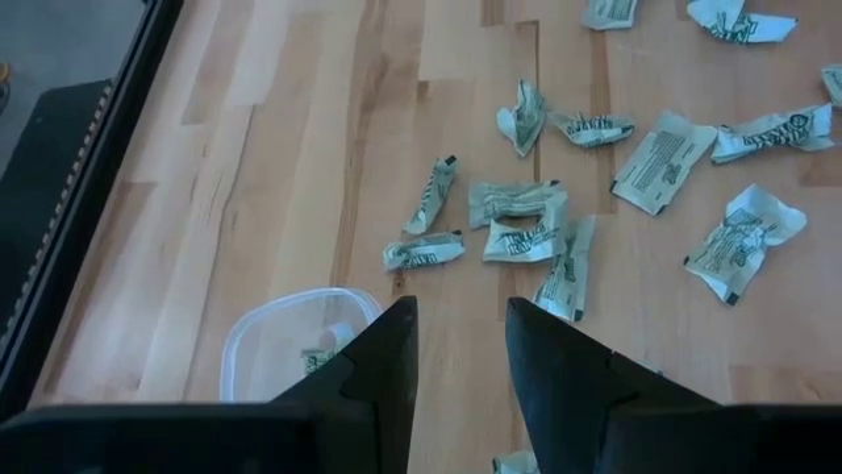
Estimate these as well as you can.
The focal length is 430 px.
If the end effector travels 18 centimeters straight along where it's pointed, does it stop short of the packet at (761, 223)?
no
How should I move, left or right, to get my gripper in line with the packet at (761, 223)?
right
